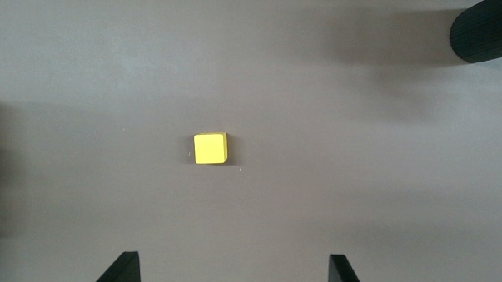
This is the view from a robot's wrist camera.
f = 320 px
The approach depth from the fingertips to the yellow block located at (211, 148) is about thirty-eight centimetres.
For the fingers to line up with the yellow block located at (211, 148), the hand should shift seven centimetres to the left.
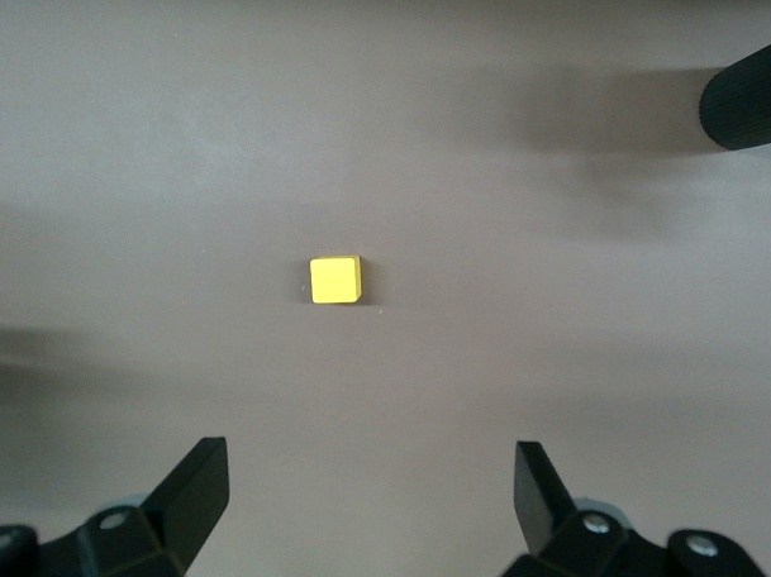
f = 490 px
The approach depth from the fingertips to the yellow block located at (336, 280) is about thirty-eight centimetres.
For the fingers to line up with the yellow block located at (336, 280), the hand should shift seven centimetres to the left.
